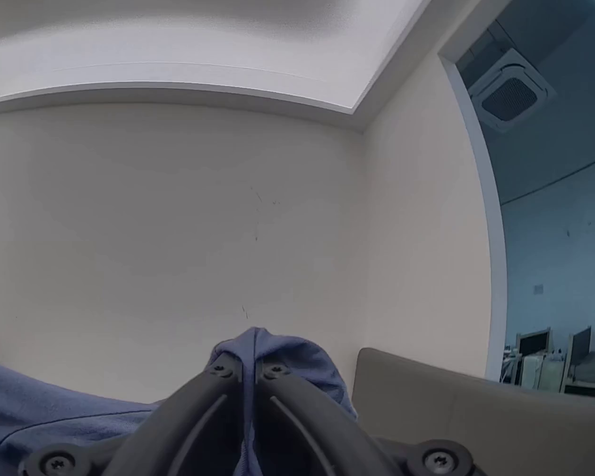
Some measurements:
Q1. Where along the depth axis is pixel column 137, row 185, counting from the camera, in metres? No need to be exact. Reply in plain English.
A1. From the lens, pixel column 137, row 185 is about 1.3 m away.

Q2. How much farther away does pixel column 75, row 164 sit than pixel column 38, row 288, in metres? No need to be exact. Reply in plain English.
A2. How much farther pixel column 75, row 164 is than pixel column 38, row 288 from the camera: 0.2 m.

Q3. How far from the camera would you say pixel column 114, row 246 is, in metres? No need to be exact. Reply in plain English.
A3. From where the picture was taken, pixel column 114, row 246 is about 1.2 m away.

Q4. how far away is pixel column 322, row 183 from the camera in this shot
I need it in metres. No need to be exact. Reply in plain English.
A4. The depth at pixel column 322, row 183 is 1.6 m.

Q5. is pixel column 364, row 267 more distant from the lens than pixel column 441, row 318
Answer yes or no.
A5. Yes

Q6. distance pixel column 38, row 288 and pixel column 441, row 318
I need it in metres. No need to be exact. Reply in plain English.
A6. The straight-line distance between pixel column 38, row 288 and pixel column 441, row 318 is 2.0 m.

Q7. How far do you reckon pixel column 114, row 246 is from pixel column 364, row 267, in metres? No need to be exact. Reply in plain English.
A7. Pixel column 114, row 246 and pixel column 364, row 267 sit about 1.4 m from each other.

